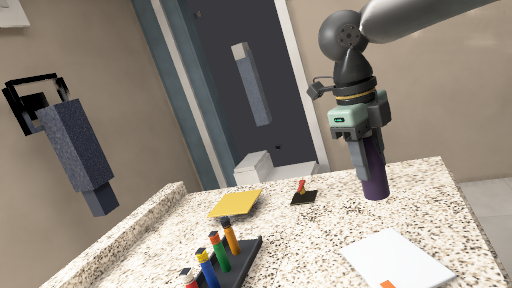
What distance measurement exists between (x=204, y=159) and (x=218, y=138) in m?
0.294

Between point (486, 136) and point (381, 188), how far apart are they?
2256mm

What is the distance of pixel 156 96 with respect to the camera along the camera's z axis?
290.0 centimetres

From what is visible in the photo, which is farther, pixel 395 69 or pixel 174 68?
pixel 174 68

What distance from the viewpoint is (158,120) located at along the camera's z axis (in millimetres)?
2863

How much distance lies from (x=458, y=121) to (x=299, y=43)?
1305 millimetres

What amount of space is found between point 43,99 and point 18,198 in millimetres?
572

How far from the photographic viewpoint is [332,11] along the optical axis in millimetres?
2299

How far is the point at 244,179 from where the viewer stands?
245.7cm

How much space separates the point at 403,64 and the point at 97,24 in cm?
233.1

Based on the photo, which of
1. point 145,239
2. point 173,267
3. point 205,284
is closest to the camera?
point 205,284

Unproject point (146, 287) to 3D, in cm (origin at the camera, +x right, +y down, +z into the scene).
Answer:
(-27.3, 35.7, 78.0)

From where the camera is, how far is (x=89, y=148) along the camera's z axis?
177.8cm

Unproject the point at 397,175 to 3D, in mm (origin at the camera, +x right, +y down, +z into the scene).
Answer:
(417, 93, 923)

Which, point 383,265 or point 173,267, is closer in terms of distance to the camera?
point 383,265

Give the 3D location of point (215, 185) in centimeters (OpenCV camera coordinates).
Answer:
(-41.3, 42.4, 319.8)

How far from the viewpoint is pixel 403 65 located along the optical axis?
7.452 feet

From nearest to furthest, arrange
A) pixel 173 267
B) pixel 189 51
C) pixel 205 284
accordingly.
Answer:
pixel 205 284 → pixel 173 267 → pixel 189 51

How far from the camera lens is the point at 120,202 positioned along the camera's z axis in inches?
91.13

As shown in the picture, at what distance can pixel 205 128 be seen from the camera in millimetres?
2965

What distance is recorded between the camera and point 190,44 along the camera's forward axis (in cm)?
275.0

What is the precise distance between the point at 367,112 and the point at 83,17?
2504 millimetres

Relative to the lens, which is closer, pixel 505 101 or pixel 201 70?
pixel 505 101
